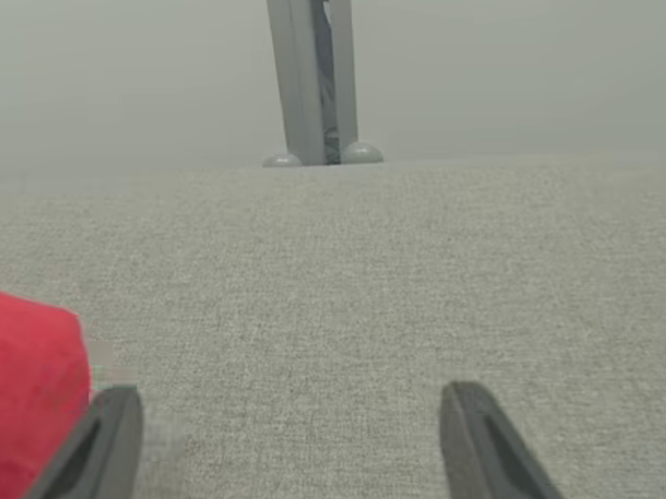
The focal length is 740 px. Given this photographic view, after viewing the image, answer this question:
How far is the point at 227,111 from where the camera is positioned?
699mm

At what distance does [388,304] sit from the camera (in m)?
0.277

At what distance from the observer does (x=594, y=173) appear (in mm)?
376

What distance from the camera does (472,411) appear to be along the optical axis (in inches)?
3.74

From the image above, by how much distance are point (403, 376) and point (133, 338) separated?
0.101 m

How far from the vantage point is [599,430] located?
0.217m

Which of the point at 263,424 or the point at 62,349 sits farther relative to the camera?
the point at 263,424

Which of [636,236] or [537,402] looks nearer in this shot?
[537,402]

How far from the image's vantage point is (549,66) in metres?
0.666

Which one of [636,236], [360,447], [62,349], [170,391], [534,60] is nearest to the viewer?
[62,349]

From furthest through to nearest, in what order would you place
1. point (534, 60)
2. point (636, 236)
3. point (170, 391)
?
1. point (534, 60)
2. point (636, 236)
3. point (170, 391)

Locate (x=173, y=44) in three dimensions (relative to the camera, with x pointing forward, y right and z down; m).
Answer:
(0.666, -0.141, -0.178)

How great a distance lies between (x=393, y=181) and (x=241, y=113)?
0.345m

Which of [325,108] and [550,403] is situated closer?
[550,403]

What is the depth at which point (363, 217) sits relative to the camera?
0.346 meters

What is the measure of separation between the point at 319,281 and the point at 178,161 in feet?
1.534

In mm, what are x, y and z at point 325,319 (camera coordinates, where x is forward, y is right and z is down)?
(270, -3, 26)

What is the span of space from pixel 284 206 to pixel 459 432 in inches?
10.85

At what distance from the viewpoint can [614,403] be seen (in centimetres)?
22.7

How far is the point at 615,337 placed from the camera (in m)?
0.254

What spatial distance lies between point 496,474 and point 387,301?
19.4cm

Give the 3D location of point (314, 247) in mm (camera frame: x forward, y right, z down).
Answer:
(319, -9, -1)

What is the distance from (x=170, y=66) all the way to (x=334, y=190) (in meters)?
0.359
